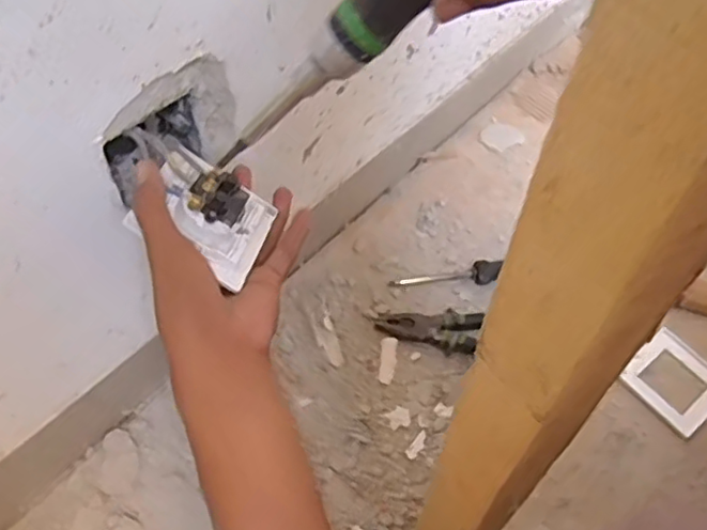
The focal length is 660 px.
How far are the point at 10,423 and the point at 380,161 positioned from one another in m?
0.480

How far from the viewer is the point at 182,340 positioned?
369mm

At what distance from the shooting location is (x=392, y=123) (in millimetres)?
678

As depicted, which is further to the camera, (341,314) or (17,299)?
(341,314)

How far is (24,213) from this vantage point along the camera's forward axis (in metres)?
0.380

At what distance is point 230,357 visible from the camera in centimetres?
36.9

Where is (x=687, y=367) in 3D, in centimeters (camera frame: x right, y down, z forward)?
(33.9, 10.4, 67.5)

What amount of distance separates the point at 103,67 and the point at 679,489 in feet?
1.932

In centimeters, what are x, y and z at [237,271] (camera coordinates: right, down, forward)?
(-7.4, 0.4, 42.2)

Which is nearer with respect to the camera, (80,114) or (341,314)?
(80,114)

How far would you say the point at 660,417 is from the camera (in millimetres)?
639

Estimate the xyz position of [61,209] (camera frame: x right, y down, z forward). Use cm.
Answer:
(-17.8, -3.4, 40.2)

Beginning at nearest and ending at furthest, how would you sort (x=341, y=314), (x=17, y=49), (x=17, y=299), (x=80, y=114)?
(x=17, y=49), (x=80, y=114), (x=17, y=299), (x=341, y=314)

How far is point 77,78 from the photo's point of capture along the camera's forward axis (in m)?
0.355

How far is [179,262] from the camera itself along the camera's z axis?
1.254ft

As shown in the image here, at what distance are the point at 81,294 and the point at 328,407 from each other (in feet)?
0.846

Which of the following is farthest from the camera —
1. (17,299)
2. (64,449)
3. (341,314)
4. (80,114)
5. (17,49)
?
(341,314)

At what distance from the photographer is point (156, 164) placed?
0.404 meters

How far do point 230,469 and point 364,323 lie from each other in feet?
1.140

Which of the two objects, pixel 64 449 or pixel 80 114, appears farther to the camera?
pixel 64 449

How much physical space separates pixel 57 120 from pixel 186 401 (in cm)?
17.0

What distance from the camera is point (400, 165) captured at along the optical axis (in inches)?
31.13

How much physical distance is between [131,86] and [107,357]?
0.779ft
